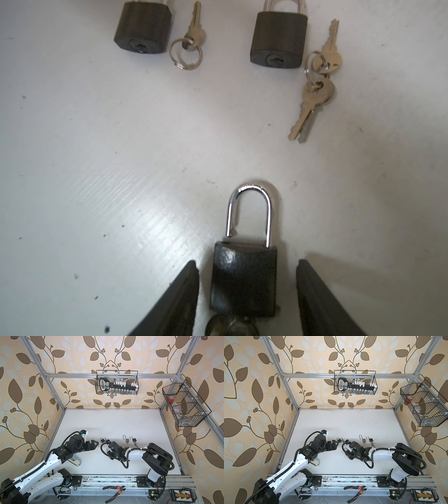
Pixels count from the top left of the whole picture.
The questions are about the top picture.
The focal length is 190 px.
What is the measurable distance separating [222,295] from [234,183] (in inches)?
2.09

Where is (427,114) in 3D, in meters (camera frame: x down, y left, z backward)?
(-0.029, -0.117, -0.093)

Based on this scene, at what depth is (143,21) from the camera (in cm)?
13.0

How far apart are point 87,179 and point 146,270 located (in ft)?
0.214

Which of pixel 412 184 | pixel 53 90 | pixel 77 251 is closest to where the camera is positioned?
pixel 412 184

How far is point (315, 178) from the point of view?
101mm

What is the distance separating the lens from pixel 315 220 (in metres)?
0.097

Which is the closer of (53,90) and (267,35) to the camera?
(267,35)

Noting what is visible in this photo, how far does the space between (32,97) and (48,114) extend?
19 millimetres

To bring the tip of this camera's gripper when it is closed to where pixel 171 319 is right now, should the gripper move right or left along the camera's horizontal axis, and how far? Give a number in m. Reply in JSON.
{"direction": "left", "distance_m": 0.029}

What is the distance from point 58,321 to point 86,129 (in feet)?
0.343

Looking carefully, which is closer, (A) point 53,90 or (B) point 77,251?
(B) point 77,251

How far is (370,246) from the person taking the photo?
0.294ft

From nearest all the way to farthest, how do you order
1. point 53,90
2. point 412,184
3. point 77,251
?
point 412,184 → point 77,251 → point 53,90

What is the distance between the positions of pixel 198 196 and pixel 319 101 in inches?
3.49

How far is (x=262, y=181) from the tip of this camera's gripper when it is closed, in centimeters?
4.5

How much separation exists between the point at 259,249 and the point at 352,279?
0.050 metres

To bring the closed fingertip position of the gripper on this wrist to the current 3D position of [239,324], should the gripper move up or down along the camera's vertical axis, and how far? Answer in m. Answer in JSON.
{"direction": "down", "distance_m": 0.023}

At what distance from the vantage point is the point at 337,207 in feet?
0.315

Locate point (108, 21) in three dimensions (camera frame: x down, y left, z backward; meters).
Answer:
(-0.104, 0.085, -0.152)

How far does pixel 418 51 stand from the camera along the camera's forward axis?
0.099 meters

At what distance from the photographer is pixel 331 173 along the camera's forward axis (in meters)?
0.099

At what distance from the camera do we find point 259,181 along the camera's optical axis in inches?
4.23

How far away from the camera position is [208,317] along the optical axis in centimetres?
10.2

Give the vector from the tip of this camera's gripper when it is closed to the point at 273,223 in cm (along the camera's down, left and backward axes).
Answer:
(-2.0, -1.6, -0.5)

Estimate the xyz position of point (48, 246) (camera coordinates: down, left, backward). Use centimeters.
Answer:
(4.4, 10.3, -12.9)
